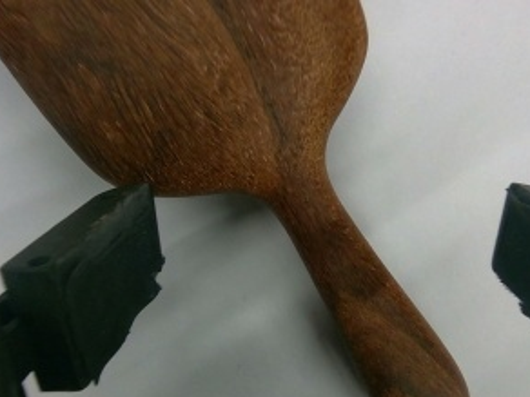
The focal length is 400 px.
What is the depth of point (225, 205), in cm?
12.8
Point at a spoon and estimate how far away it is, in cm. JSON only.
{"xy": [189, 91], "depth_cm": 7.8}
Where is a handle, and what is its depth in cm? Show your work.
Location: (403, 361)
Endpoints: (338, 322), (400, 289)
Size in pixels = sqrt((400 - 338)^2 + (322 - 289)^2) = 70 px
Real size: about 1.8 cm
Distance from the camera = focal length * real size / size in pixels = 400 * 1.8 / 70 = 10.3 cm
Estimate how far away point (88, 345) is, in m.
0.065
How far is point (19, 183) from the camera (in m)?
0.115
